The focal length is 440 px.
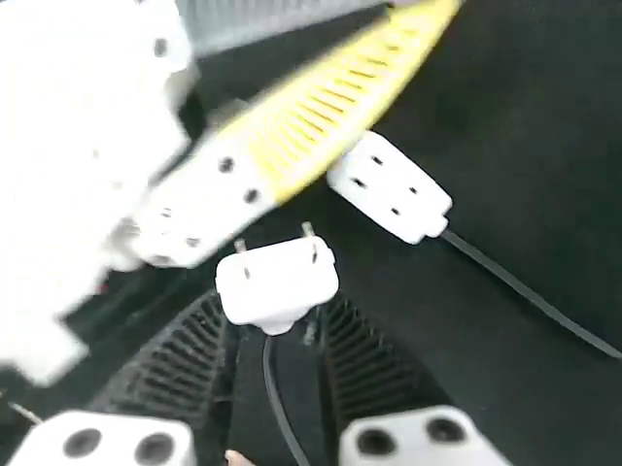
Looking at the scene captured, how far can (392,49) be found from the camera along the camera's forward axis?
0.10 m

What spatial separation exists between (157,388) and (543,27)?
203 mm

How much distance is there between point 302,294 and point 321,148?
1.40 inches

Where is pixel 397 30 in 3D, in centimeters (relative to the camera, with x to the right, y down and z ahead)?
(2.0, -4.3, 9.8)

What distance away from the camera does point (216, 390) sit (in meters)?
0.09

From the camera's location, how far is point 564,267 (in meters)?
0.21

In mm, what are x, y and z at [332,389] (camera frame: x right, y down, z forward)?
(5, 32, 88)

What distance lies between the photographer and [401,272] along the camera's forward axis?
21.5cm

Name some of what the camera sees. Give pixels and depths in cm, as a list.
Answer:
- white plug (278, 278): 10.8 cm

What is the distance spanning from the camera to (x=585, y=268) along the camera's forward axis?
8.48 inches

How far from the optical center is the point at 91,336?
0.22 m

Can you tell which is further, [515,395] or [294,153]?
[515,395]

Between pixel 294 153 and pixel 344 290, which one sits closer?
pixel 294 153

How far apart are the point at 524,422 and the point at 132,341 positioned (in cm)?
20.7

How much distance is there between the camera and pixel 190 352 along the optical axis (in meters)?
0.10

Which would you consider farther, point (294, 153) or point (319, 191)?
point (319, 191)

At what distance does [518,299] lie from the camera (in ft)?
0.72
